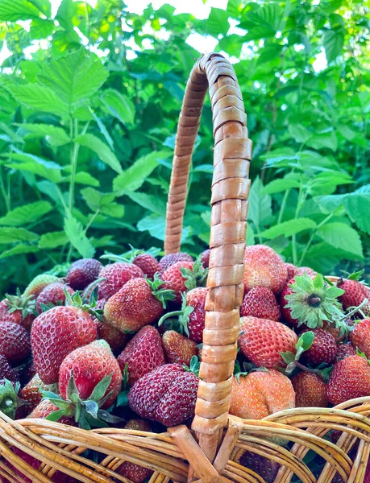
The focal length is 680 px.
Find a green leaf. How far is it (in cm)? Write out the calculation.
Location: (39, 98)
Edges: (6, 86), (68, 111)
Size in pixels = √((68 - 6)² + (111 - 86)²) = 67 px
True size ≈ 6.1 cm
Depth = focal length · true size / size in pixels = 680 · 6.1 / 67 = 61.9 cm
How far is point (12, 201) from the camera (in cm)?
79.2
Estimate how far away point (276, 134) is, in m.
0.86
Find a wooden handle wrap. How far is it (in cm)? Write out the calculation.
Location: (219, 233)
Edges: (213, 53), (213, 459)
Size in pixels = 459 - 53 = 406 px
True size ≈ 20.8 cm
Depth = focal length · true size / size in pixels = 680 · 20.8 / 406 = 34.8 cm
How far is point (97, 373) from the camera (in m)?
0.38
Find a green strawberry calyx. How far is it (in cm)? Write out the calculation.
Location: (84, 406)
Edges: (43, 398), (122, 419)
Size in pixels = √((122 - 43)² + (419 - 398)²) = 82 px
True size ≈ 4.4 cm
Depth = focal length · true size / size in pixels = 680 · 4.4 / 82 = 36.5 cm
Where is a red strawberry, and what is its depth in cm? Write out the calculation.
Location: (59, 338)
Edges: (36, 370), (81, 308)
Size in pixels = √((81 - 36)² + (370 - 308)²) = 77 px
True size ≈ 4.6 cm
Depth = focal length · true size / size in pixels = 680 · 4.6 / 77 = 40.6 cm
